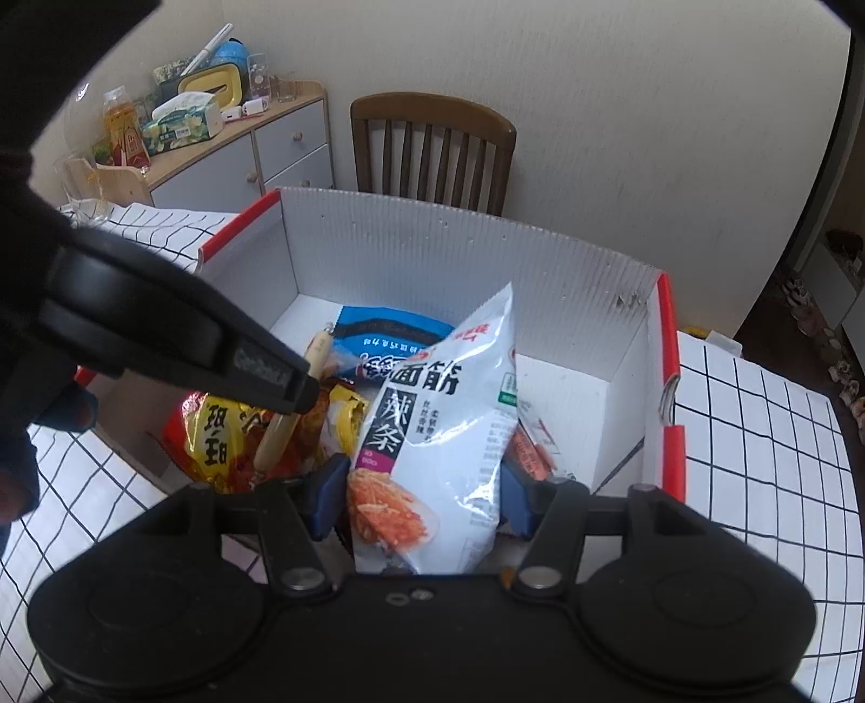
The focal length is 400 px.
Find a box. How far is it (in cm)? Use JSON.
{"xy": [596, 320], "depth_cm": 25.3}
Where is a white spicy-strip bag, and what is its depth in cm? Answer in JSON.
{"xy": [437, 430], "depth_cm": 13.5}
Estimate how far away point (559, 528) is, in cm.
7.2
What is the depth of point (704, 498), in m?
0.223
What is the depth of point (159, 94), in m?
0.595
